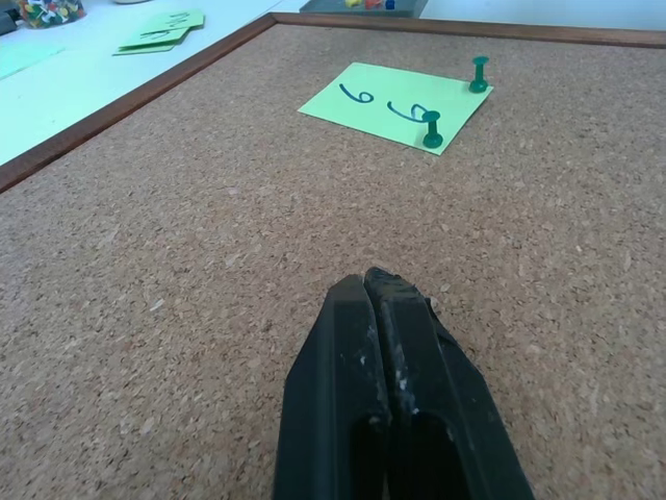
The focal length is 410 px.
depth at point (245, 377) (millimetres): 102
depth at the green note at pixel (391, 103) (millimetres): 190
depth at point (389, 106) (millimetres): 187
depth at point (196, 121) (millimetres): 200
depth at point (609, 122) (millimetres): 160
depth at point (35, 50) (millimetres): 362
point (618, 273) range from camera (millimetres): 110
